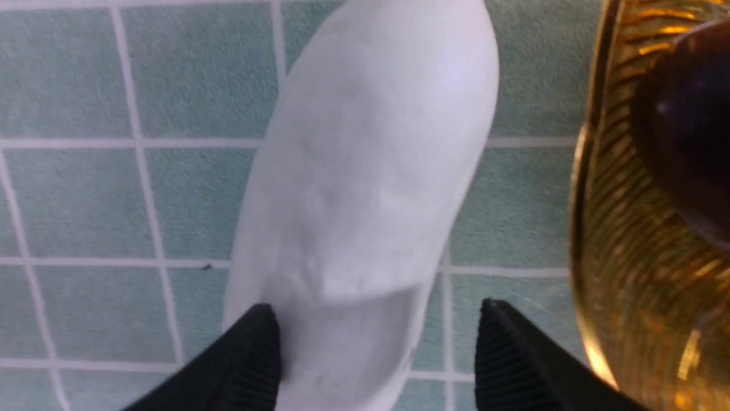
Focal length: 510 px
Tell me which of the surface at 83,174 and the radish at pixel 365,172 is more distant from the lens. surface at 83,174
